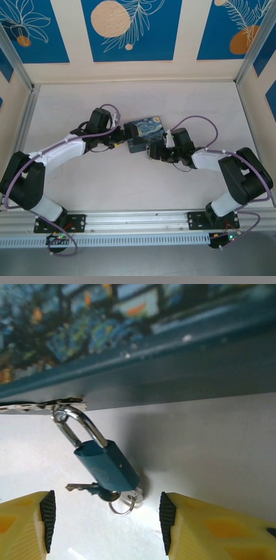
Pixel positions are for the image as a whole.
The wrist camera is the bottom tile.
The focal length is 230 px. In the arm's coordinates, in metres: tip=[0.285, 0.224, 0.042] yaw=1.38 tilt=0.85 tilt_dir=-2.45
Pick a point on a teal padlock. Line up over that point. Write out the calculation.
Teal padlock: at (107, 465)
Spot straight below the gripper: (140, 491)
Error right in the picture ≈ -0.002 m
Error up in the picture ≈ 0.015 m
Picture right, in the arm's axes = (cos(yaw), sin(yaw)) = (cos(1.38), sin(1.38)) = (0.190, 0.982)
Picture up, in the arm's axes = (-sin(yaw), cos(yaw)) = (-0.982, 0.190)
Move = error right · picture right + error up · picture up = -0.002 · (0.190, 0.982) + 0.015 · (-0.982, 0.190) = (-0.015, 0.001) m
Target = tip + move = (0.285, 0.224) + (-0.015, 0.001) = (0.270, 0.225) m
Distance to move = √((-0.015)² + 0.001²) = 0.015 m
Already lined up (within 0.02 m)? 0.015 < 0.02, so yes
